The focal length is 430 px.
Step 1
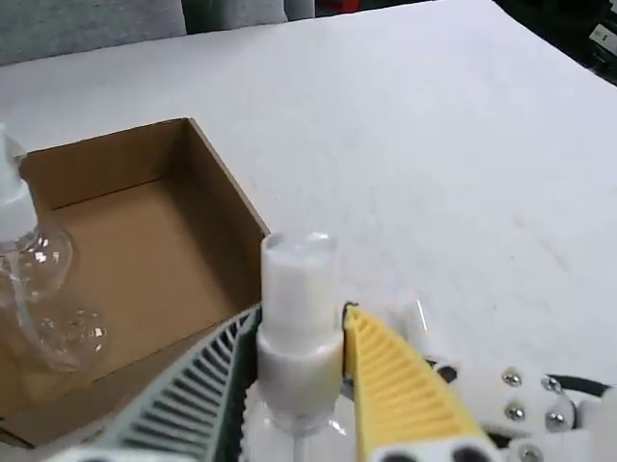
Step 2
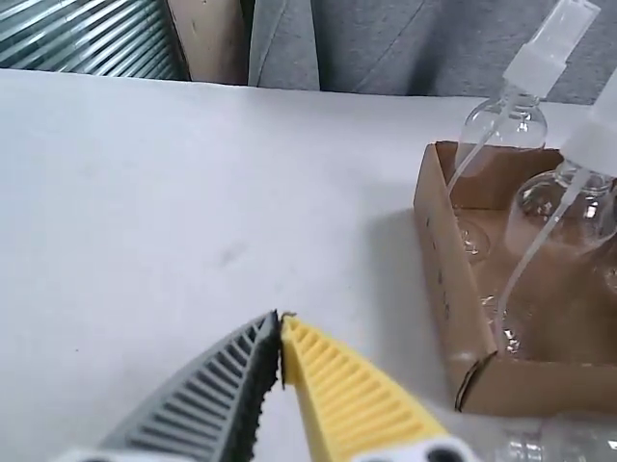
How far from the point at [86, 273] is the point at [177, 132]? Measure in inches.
7.7
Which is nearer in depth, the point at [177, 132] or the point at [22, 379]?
point at [22, 379]
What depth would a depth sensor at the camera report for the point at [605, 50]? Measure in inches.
19.9
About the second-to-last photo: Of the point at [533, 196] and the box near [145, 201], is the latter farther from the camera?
No.
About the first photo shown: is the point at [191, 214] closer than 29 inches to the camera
Yes.
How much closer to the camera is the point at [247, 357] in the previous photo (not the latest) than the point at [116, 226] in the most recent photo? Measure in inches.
9.8
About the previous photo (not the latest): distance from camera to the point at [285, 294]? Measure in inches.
4.2
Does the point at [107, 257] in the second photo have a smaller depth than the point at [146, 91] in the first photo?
Yes.
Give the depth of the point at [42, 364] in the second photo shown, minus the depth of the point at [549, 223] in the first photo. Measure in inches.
-4.1
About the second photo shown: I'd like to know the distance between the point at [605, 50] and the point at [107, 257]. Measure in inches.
22.7
